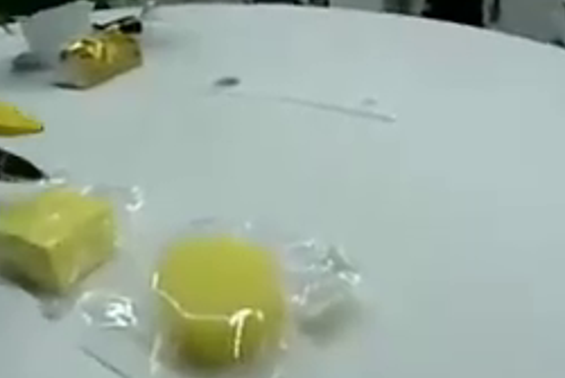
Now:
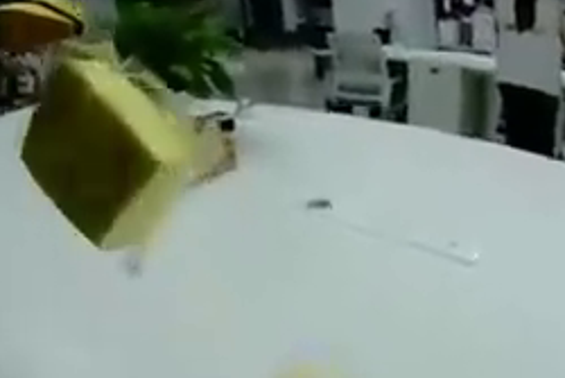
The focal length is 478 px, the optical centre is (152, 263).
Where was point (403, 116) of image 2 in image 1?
[322, 6]
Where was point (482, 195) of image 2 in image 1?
[398, 61]
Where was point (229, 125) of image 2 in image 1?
[134, 28]
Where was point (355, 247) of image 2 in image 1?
[265, 116]
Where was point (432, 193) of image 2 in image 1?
[345, 62]
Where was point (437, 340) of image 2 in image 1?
[354, 190]
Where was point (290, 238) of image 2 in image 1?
[197, 116]
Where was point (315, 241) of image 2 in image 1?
[222, 115]
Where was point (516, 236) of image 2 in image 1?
[436, 93]
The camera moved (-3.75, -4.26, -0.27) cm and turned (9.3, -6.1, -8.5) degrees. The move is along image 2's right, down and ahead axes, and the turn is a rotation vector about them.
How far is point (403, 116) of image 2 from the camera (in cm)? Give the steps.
Same point in image 1: (322, 6)
Lens distortion: too large to triangulate
Estimated depth ≈ 290.2 cm
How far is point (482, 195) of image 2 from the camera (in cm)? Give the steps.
Same point in image 1: (398, 61)
Lens distortion: too large to triangulate
Estimated depth ≈ 62.4 cm
